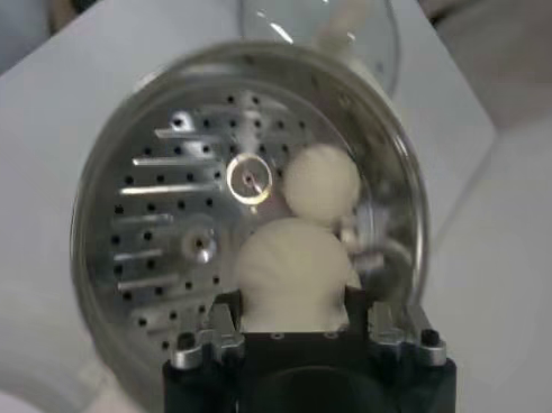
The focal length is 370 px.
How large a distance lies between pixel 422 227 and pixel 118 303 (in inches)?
10.80

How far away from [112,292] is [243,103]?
0.642 ft

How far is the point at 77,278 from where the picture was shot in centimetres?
21.6

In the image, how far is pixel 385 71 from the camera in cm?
61.3

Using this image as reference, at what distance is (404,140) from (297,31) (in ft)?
0.984

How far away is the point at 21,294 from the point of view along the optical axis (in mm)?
385

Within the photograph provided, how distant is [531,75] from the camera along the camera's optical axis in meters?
0.737

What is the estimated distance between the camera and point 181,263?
312 millimetres

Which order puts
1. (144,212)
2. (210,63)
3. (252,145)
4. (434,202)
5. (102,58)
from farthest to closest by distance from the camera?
(434,202)
(102,58)
(252,145)
(144,212)
(210,63)

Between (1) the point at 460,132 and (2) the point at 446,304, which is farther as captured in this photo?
(1) the point at 460,132

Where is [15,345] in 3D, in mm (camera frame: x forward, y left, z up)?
(380, 271, -144)

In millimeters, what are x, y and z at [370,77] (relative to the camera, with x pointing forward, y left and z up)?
(597, -152, 207)

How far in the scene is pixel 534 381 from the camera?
408 millimetres

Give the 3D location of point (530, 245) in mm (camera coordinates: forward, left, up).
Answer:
(532, -371, -56)

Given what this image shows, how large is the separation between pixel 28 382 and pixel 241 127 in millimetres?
346

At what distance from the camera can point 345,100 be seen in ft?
1.107

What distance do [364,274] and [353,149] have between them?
128 millimetres

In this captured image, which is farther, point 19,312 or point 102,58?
point 102,58

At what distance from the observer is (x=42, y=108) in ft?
1.314

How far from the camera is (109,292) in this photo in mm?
286

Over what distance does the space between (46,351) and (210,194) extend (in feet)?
0.853

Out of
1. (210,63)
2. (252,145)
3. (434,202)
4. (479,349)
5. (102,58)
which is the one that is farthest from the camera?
(434,202)

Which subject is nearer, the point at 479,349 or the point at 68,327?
the point at 68,327
